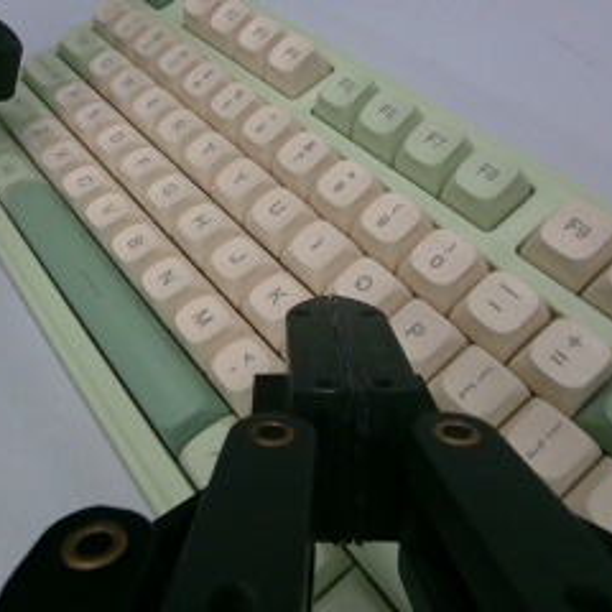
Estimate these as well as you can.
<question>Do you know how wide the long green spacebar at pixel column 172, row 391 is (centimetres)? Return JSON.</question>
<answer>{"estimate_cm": 1.7}</answer>
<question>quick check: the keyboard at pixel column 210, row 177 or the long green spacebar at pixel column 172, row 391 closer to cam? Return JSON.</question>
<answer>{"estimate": "long green spacebar"}</answer>
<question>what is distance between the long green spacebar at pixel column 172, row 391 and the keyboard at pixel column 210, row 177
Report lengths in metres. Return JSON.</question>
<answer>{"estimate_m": 0.076}</answer>
